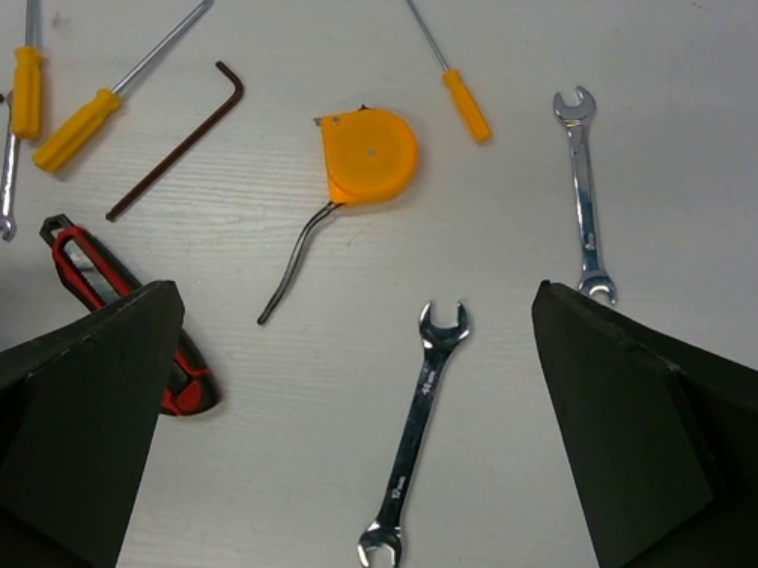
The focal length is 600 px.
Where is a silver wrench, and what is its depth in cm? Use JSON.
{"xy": [411, 442], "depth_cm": 32.3}
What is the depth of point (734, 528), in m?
0.069
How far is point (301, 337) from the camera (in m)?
0.348
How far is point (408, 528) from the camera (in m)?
0.315
